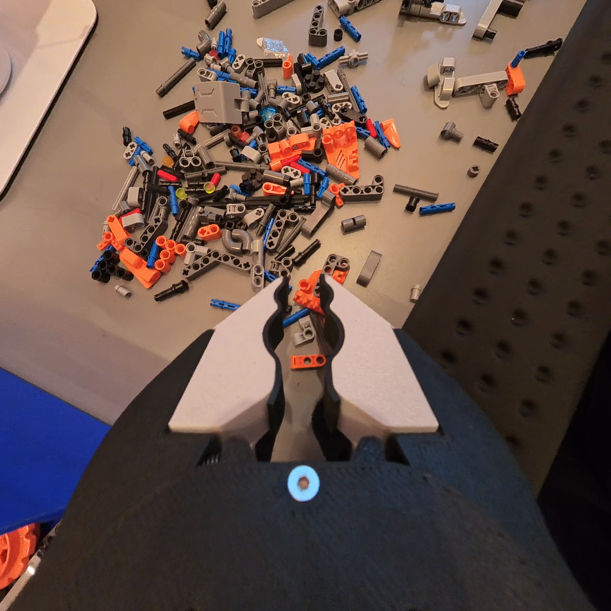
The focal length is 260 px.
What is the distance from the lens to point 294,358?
0.545 feet

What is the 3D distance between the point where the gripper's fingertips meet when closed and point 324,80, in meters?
0.176

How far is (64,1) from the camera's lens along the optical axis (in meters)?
0.236

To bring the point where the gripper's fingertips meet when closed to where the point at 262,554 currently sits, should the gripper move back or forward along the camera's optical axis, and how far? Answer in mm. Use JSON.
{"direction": "back", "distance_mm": 111}

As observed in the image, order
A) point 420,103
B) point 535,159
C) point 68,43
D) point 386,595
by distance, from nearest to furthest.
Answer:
point 386,595
point 535,159
point 420,103
point 68,43

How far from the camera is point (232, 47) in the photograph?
0.221 meters

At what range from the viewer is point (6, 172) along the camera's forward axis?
20.6 cm

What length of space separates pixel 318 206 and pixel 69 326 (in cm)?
19.8

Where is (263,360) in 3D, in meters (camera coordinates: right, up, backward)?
(-0.013, -0.017, -0.081)

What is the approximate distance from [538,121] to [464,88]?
5.8 centimetres

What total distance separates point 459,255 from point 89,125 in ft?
1.008

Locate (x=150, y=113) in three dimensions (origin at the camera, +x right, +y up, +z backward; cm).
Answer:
(-12.9, 16.0, -21.3)

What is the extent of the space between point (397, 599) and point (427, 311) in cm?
14.2

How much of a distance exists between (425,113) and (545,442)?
23.4 cm

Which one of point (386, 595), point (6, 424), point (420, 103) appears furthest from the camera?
point (420, 103)

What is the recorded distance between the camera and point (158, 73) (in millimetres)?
221

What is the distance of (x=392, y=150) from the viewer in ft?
0.640

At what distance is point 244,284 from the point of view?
0.183m

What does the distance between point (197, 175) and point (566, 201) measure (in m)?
0.249

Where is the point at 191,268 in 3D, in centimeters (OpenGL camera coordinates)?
(-7.9, 2.6, -17.9)

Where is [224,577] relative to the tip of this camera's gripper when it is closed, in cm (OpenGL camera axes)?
(-1.2, -5.7, 11.3)

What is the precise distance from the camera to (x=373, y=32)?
21.5 centimetres

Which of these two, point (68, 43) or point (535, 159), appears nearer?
point (535, 159)

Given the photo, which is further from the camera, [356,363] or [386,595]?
[356,363]

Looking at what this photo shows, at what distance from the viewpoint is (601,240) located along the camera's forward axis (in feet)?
0.504

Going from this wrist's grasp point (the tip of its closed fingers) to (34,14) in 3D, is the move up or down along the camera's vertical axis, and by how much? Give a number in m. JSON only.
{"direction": "up", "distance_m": 0.252}
